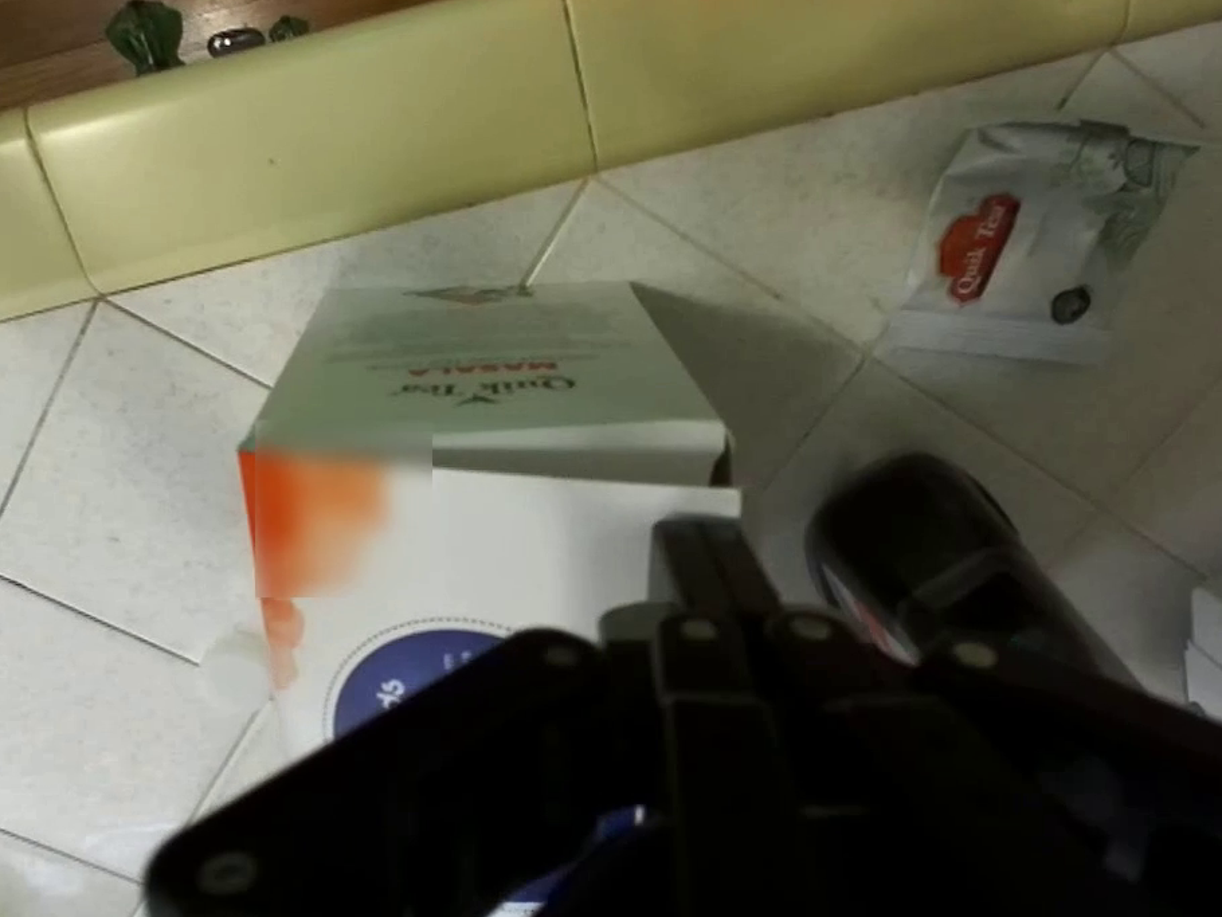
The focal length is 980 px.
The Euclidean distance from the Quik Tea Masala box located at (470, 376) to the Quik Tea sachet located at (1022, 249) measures nineteen centimetres.
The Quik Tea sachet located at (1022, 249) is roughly seven centimetres across.
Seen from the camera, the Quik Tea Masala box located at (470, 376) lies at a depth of twenty-two centimetres.
